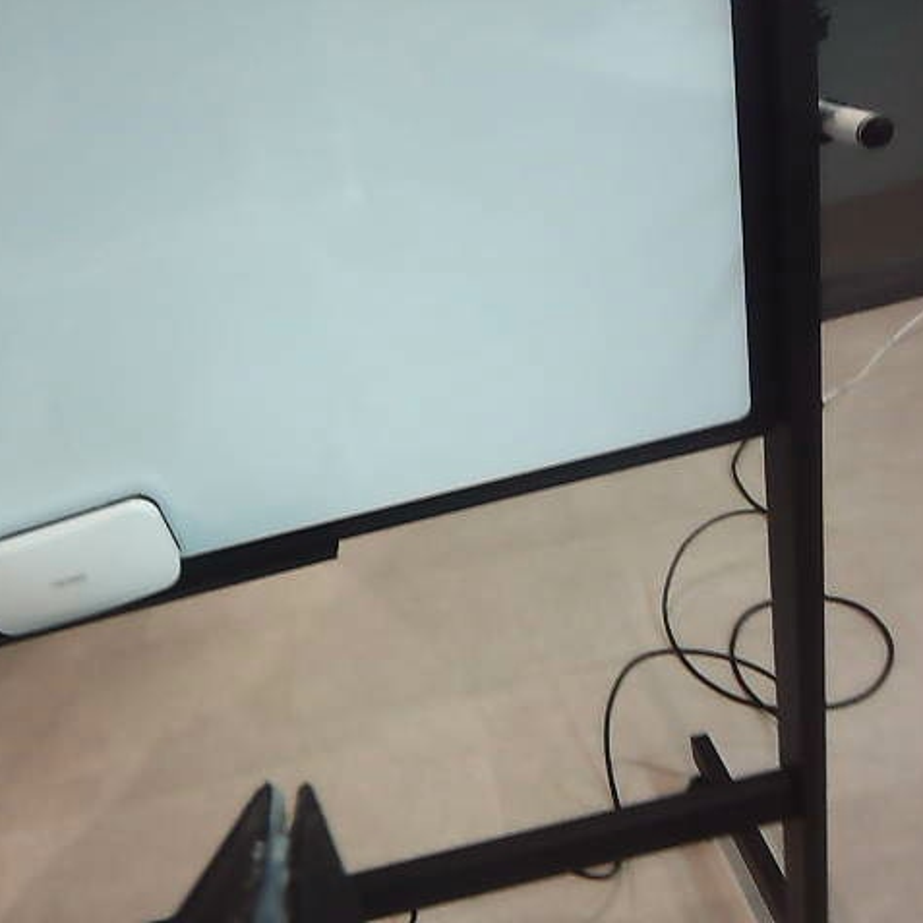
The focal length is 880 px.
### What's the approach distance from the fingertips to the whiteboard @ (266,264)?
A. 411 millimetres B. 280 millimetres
A. 411 millimetres

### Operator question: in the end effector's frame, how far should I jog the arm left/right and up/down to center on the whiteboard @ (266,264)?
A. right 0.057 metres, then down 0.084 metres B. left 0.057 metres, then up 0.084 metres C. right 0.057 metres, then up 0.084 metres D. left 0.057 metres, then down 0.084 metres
D. left 0.057 metres, then down 0.084 metres

